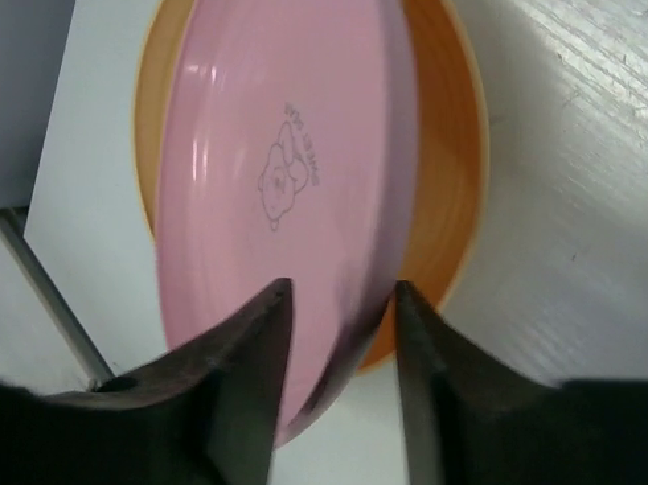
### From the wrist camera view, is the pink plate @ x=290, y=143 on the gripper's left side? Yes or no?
Yes

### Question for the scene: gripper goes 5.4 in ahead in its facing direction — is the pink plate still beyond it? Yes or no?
No

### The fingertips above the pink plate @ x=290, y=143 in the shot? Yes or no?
No

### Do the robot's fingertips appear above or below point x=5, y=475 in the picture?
Above

